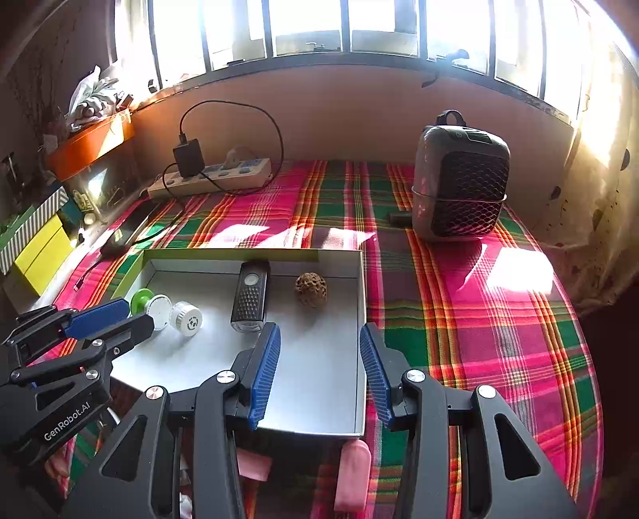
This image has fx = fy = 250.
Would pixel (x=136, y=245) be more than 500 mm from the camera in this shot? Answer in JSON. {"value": false}
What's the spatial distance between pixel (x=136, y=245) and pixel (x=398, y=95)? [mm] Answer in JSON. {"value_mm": 503}
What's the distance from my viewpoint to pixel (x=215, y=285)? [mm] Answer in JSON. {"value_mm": 234}
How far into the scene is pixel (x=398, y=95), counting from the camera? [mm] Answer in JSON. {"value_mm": 340}
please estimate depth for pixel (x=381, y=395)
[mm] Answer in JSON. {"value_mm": 75}
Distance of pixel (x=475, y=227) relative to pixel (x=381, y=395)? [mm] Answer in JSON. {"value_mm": 239}
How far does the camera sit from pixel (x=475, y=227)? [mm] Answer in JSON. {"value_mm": 234}
